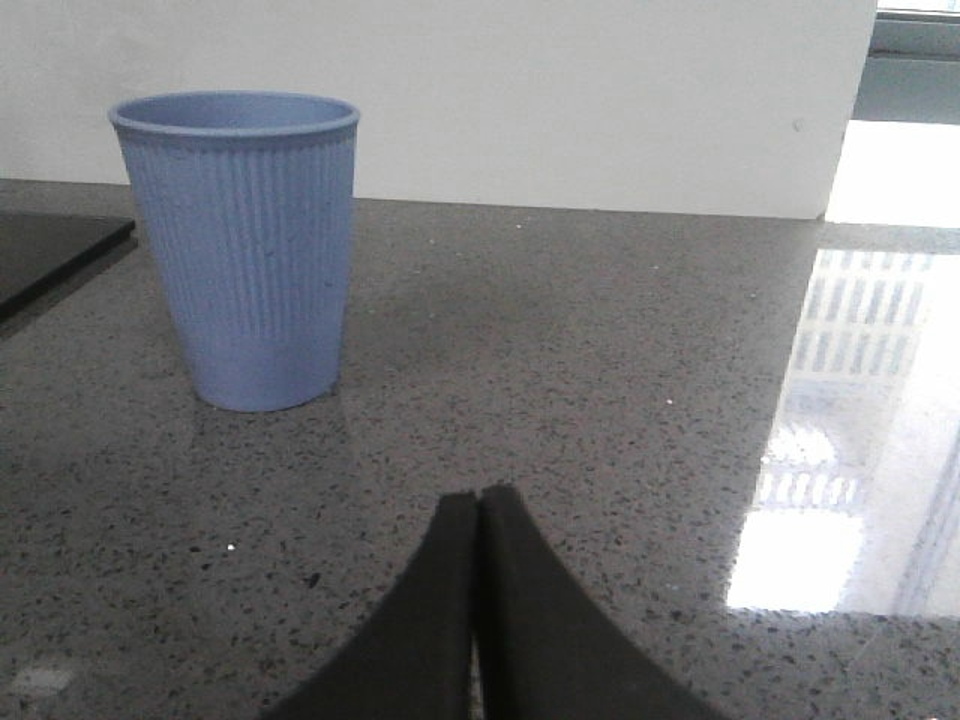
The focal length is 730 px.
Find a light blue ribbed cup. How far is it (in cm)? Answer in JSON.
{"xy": [242, 248], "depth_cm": 24.2}
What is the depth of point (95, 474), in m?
0.244
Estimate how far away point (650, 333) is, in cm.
36.5
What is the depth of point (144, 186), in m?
0.238
